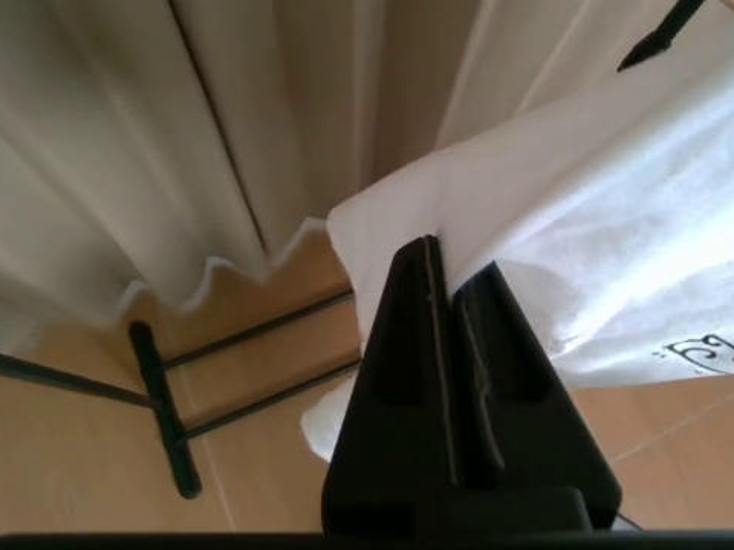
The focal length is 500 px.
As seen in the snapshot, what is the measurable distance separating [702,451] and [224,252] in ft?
4.08

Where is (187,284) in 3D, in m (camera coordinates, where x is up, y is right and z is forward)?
(-0.022, -0.410, 1.175)

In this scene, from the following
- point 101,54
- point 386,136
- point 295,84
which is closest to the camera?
point 101,54

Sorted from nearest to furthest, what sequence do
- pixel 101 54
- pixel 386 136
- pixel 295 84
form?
pixel 101 54 → pixel 295 84 → pixel 386 136

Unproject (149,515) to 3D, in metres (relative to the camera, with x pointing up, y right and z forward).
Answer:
(-0.513, -0.460, 1.084)

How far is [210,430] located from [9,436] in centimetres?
43.3

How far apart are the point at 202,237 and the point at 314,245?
1.061 ft

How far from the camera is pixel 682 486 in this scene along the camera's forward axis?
1.13 meters

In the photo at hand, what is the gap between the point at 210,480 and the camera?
1.11m

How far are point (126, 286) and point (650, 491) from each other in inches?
51.29

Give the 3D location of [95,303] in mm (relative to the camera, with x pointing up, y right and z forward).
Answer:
(-58, -556, 1061)

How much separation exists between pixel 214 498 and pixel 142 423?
9.39 inches

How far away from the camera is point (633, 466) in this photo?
45.05 inches

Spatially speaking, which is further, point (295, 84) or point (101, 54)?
point (295, 84)

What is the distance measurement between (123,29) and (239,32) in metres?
0.13

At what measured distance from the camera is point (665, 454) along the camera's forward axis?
1156 mm

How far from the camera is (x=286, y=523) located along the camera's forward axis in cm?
108.3

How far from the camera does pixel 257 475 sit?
1.12m

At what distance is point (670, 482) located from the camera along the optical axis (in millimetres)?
1134

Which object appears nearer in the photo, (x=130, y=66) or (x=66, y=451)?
(x=130, y=66)

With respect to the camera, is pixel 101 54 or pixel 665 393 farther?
pixel 665 393

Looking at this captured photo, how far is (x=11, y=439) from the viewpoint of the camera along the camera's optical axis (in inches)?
44.81

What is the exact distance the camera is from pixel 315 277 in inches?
50.42
